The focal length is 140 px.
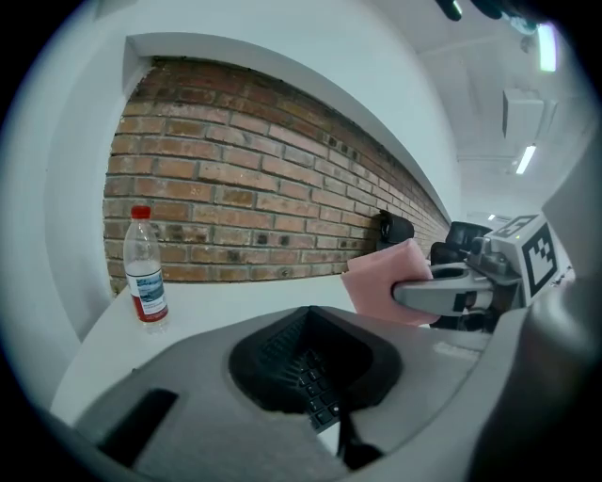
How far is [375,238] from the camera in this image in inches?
30.40

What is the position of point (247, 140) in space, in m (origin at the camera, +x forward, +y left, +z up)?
(0.358, 0.173, 0.294)

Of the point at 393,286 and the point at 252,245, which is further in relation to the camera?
the point at 252,245

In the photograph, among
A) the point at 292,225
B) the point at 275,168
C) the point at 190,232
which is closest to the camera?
the point at 190,232

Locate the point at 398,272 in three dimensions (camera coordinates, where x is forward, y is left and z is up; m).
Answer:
(0.140, -0.104, -0.038)

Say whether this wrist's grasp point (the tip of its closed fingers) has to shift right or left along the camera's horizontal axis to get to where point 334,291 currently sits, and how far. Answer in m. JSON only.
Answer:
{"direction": "right", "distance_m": 0.096}

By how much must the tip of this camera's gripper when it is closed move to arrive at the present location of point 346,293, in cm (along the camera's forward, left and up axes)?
(37.4, -14.2, -14.6)

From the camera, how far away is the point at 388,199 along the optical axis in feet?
2.537

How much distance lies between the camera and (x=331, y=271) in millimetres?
636

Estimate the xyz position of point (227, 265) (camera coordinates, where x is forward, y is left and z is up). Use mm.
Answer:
(403, 243, -82)

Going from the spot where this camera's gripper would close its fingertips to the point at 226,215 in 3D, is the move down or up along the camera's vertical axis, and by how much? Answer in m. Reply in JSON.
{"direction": "up", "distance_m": 0.122}

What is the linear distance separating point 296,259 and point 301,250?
0.120ft

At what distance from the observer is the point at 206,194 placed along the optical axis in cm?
33.7

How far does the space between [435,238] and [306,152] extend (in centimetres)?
229.6

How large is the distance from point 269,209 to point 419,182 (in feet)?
3.797

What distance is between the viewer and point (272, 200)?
17.25 inches

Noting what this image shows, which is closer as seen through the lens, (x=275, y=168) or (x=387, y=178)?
(x=275, y=168)

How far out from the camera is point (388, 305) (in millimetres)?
144

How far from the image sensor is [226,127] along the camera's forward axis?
31.7 cm

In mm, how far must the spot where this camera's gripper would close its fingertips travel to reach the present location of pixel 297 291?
362

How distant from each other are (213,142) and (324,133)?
39.4cm

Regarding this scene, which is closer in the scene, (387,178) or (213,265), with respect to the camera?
(213,265)

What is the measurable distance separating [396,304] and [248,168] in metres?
0.463

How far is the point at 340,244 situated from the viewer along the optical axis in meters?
0.628

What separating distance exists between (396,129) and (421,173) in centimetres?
45.9

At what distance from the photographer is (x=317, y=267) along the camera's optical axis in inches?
23.17

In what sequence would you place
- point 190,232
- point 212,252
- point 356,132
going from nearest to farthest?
1. point 190,232
2. point 212,252
3. point 356,132
